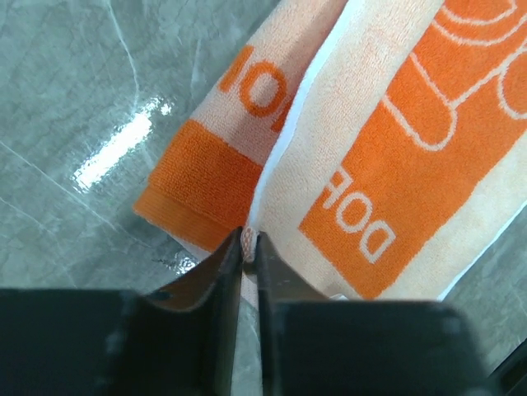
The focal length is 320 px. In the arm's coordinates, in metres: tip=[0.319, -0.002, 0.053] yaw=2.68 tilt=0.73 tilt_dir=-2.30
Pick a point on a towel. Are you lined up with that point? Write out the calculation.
Towel: at (359, 134)
Spot straight below the gripper: (237, 218)
Error right in the image ≈ 0.074 m
Error up in the image ≈ 0.048 m
Image right, in the arm's axes = (cos(yaw), sin(yaw)) = (cos(2.68), sin(2.68)) = (-0.895, 0.445)
Image up, in the arm's axes = (-sin(yaw), cos(yaw)) = (-0.445, -0.895)
Move = error right * image right + error up * image up = 0.074 * (-0.895, 0.445) + 0.048 * (-0.445, -0.895) = (-0.088, -0.010) m
New position = tip + move = (0.319, -0.002) + (-0.088, -0.010) = (0.231, -0.012) m
Distance to move = sqrt((-0.088)^2 + (-0.010)^2) = 0.089 m
Lined up (within 0.02 m)? 0.089 >= 0.02, so no
